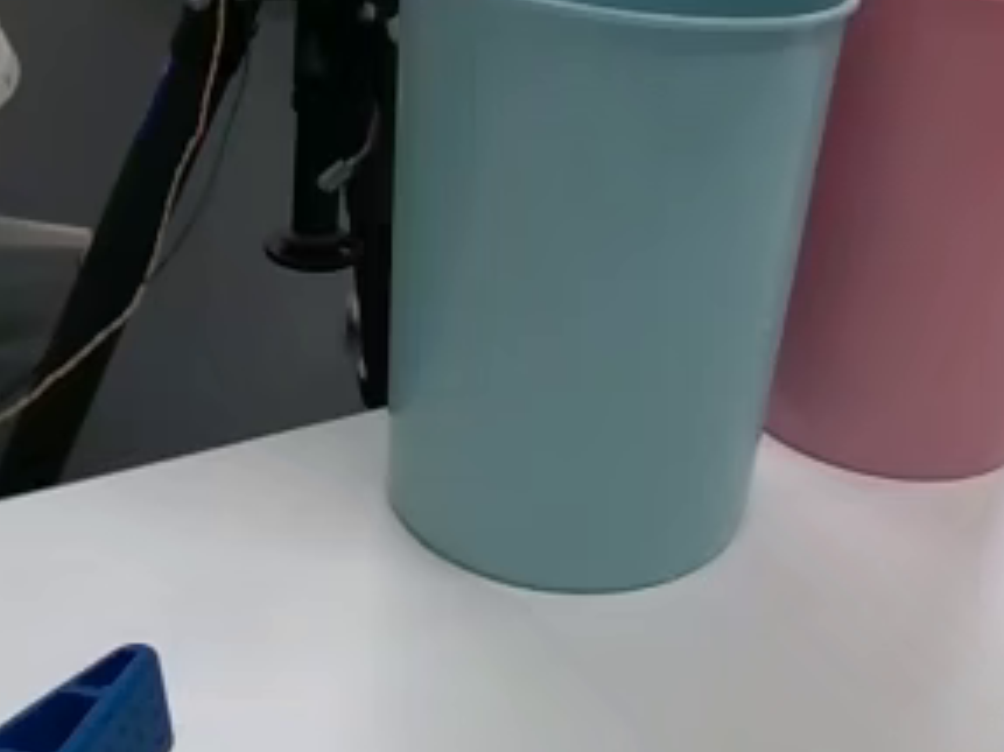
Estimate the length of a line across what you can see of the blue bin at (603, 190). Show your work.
Physical span ≈ 14.3 cm
Opposite edges: (396, 247), (795, 252)
Span in the image = sqrt((795 - 396)^2 + (252 - 247)^2) = 399 px
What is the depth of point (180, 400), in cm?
215.8
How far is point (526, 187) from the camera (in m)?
0.443
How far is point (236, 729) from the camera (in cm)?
43.0
